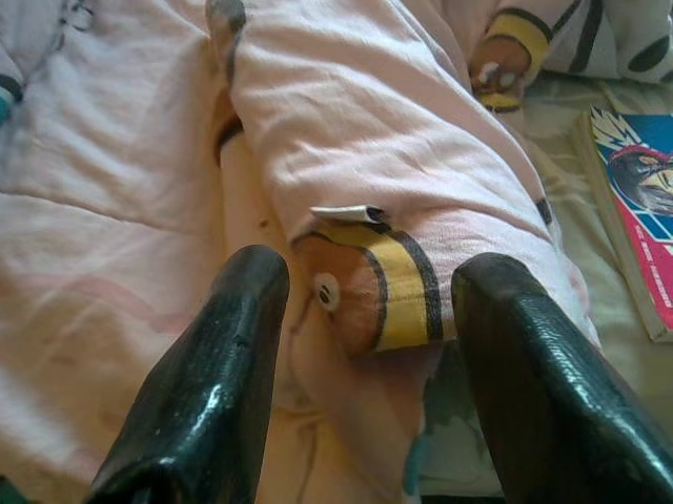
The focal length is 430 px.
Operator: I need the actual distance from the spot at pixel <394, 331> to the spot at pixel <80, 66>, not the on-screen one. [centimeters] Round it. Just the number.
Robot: 27
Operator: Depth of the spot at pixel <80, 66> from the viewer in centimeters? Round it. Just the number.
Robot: 27
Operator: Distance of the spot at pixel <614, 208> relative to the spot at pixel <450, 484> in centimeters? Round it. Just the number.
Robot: 18
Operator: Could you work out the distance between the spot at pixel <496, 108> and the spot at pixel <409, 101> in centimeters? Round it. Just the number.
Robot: 11
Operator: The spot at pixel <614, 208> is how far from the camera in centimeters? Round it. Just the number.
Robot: 24
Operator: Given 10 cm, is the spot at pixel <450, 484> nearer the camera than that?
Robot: nope
